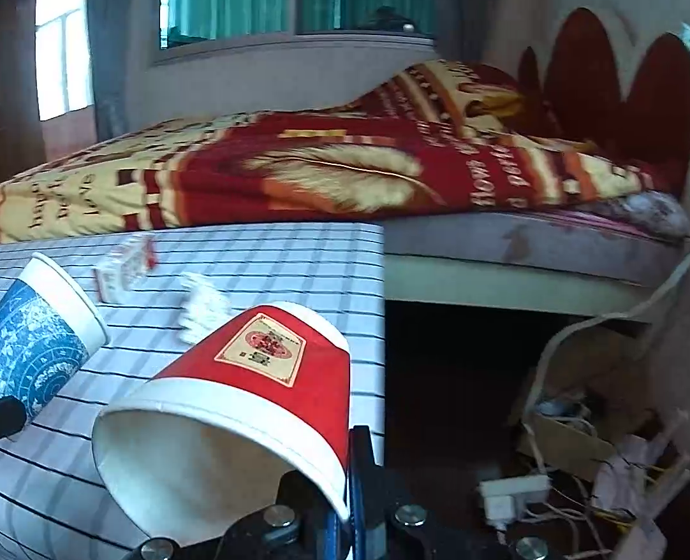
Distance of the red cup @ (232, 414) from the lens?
About 8.1 centimeters.
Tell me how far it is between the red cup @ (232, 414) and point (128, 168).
About 76.0 centimeters.
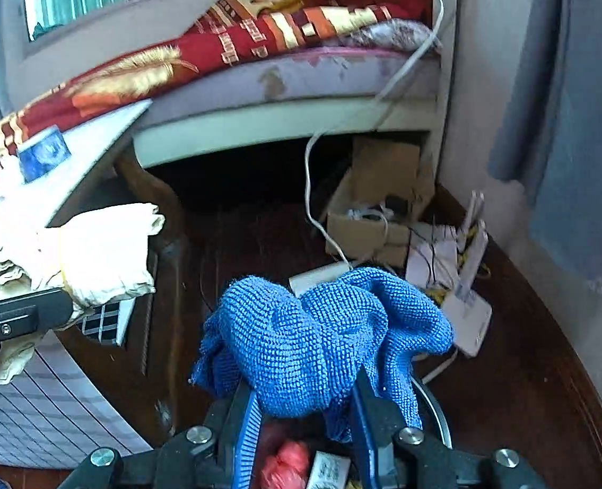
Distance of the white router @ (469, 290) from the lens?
About 63.8 centimeters.
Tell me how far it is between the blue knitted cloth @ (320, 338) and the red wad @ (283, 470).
About 41.0 centimeters.
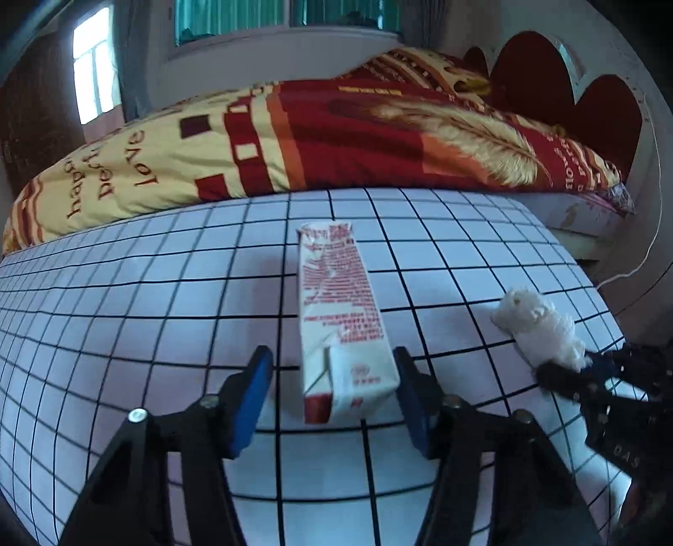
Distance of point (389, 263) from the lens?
About 20.6 centimeters.
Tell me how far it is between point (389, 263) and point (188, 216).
About 23.1 centimeters.
